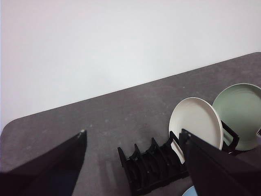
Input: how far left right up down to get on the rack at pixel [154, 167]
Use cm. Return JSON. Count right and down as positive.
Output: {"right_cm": 6.3, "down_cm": 30.7}
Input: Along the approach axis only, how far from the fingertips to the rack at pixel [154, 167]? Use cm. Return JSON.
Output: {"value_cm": 32.1}
